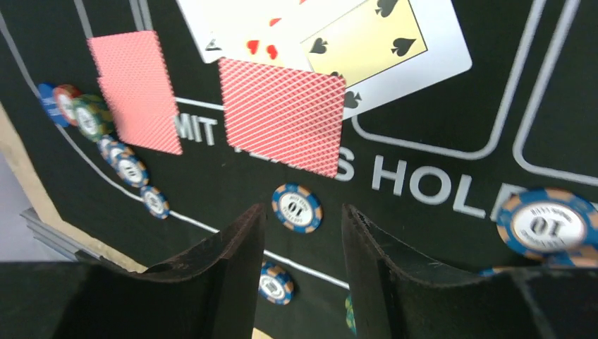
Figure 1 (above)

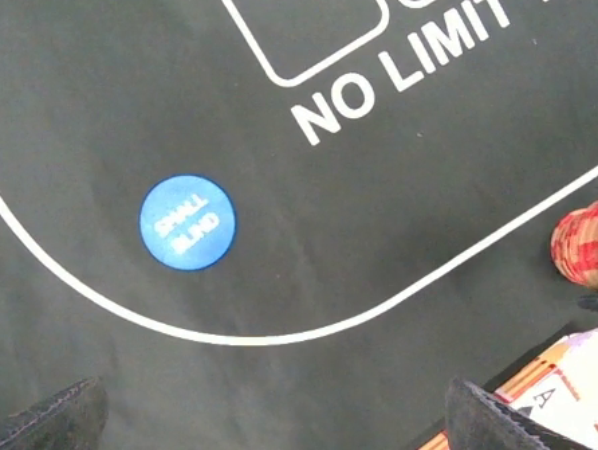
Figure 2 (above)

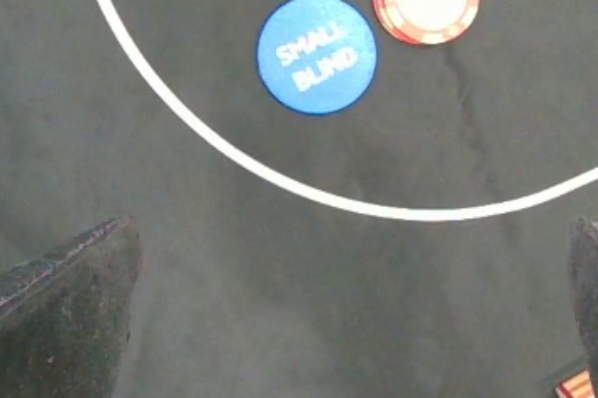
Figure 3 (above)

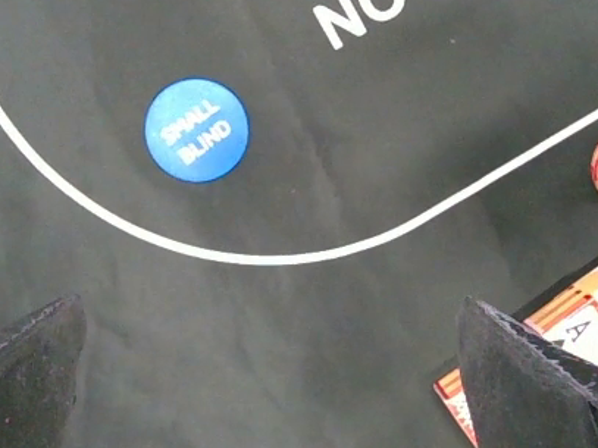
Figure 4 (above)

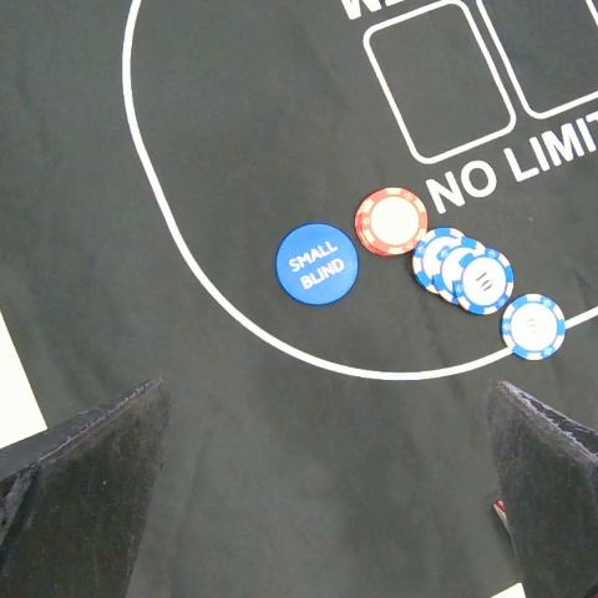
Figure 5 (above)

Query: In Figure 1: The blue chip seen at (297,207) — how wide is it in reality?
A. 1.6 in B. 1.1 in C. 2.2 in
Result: A.
